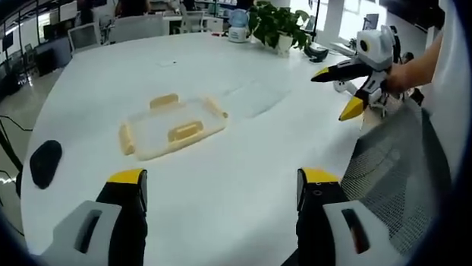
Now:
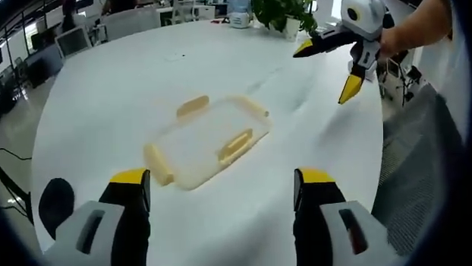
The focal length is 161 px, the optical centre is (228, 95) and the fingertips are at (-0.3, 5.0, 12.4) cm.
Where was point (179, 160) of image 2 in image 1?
[143, 139]
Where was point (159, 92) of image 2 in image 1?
[144, 89]
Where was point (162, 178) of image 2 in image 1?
[126, 148]
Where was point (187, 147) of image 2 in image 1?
[151, 131]
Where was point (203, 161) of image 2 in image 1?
[160, 142]
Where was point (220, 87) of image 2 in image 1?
[194, 89]
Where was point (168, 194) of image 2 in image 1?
[128, 162]
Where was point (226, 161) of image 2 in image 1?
[177, 144]
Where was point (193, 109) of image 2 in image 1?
[164, 103]
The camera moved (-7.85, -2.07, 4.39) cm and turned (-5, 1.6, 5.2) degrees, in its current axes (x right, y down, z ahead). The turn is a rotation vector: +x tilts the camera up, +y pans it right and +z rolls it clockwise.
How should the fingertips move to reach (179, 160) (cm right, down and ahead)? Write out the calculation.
Match in image 1: (143, 139)
Lens distortion: too large to triangulate
Estimated depth ≈ 19.6 cm
Right of the camera ≈ -6.5 cm
Down from the camera ≈ 8.7 cm
From the fingertips = (right, down, depth) − fingertips = (-6.5, 8.7, 19.6) − (-0.3, 5.0, 12.4) = (-6.2, 3.7, 7.2) cm
Between the fingers? no
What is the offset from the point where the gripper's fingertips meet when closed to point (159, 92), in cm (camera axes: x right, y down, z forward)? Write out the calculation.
Match in image 1: (144, 89)
Lens distortion: too large to triangulate
Estimated depth ≈ 32.3 cm
Right of the camera ≈ -14.7 cm
Down from the camera ≈ -0.7 cm
From the fingertips = (right, down, depth) − fingertips = (-14.7, -0.7, 32.3) − (-0.3, 5.0, 12.4) = (-14.4, -5.7, 19.9) cm
Between the fingers? no
